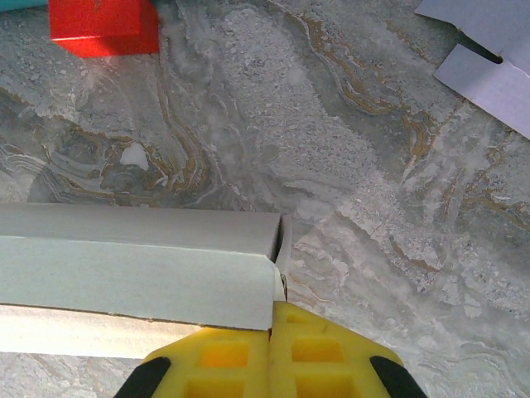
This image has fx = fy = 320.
If this photo were printed on thin paper and viewed from the front, which side would the paper box at column 102, row 281 be on, right or left?
left
Would lifting the paper box at column 102, row 281 straight up in the picture leave it on the left side of the image?
yes
To keep clear of the red block at column 91, row 28, which way should the gripper head, right or left, from the camera's view?
right
Before grasping, the arm should get the red block at column 91, row 28 into the image centre. Should the camera yaw right or left?
left
